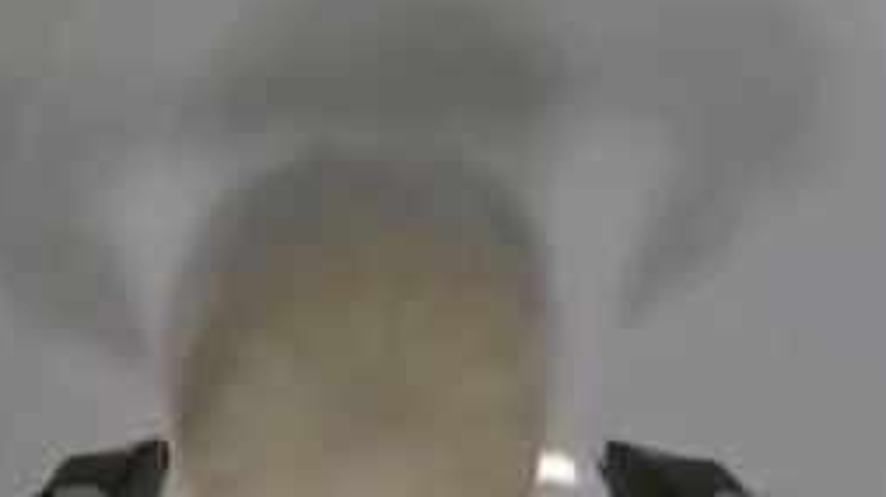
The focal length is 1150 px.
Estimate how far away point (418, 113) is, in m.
0.26
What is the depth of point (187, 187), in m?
0.25
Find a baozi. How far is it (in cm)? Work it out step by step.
Pixel: (358, 351)
Opposite edges: (169, 360), (548, 360)
Size in pixels = 548 − 169 = 379 px
Real size ≈ 8.6 cm
Depth = focal length × real size / size in pixels = 1150 × 8.6 / 379 = 26.1 cm
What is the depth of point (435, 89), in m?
0.26
